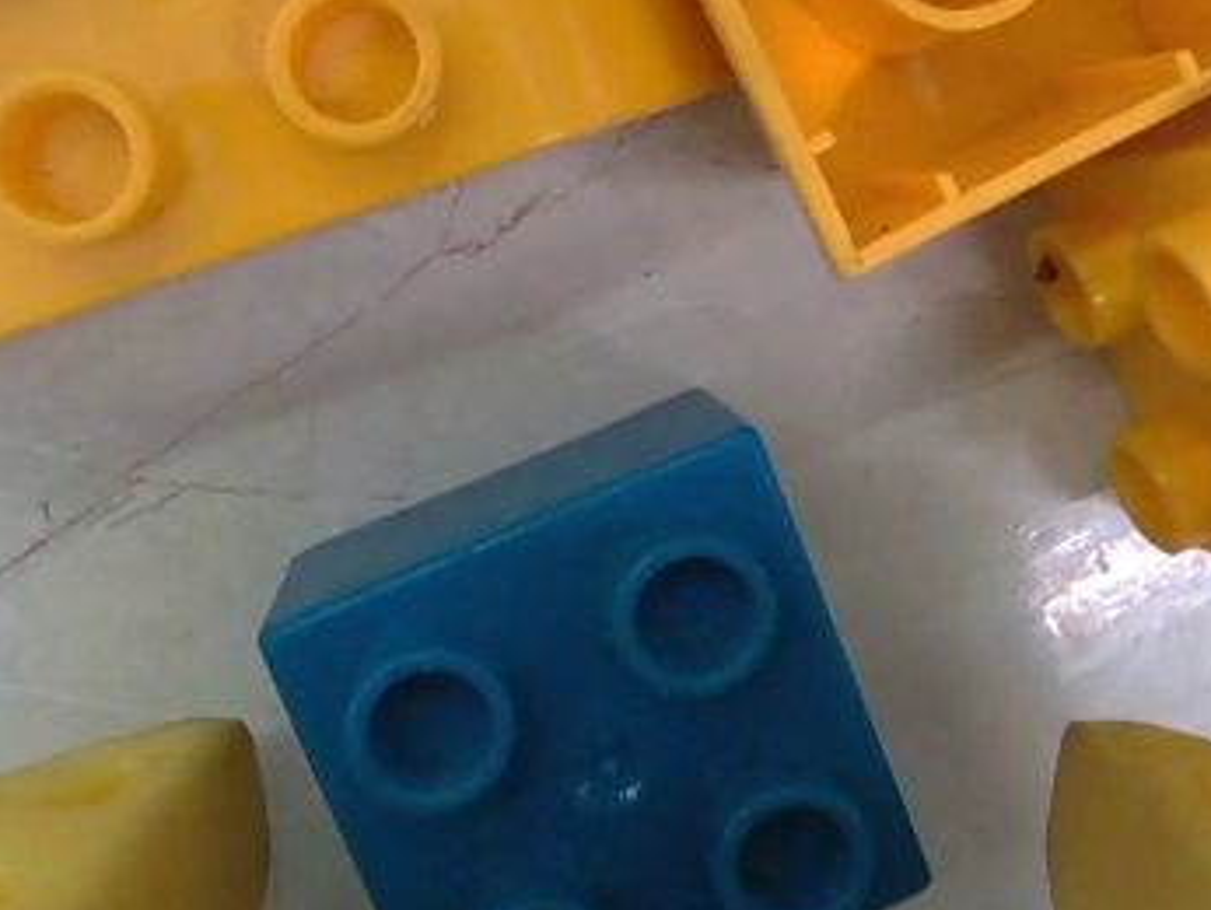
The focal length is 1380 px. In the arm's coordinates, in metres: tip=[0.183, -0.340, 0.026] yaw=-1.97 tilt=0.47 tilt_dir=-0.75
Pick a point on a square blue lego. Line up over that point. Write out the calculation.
Square blue lego: at (596, 736)
Spot straight below the gripper: (659, 797)
Gap right in the picture ≈ -0.006 m
Gap up in the picture ≈ 0.008 m
Picture right, in the arm's axes = (cos(yaw), sin(yaw)) = (cos(-1.97), sin(-1.97)) = (-0.389, -0.921)
Picture up, in the arm's axes = (-sin(yaw), cos(yaw)) = (0.921, -0.389)
Move = gap right × picture right + gap up × picture up = -0.006 × (-0.389, -0.921) + 0.008 × (0.921, -0.389) = (0.010, 0.002) m
New position = tip + move = (0.183, -0.340) + (0.010, 0.002) = (0.193, -0.338) m
Length of the move = √(0.010² + 0.002²) = 0.010 m
Lined up before the move (within 0.02 m)? 0.010 < 0.02, so yes
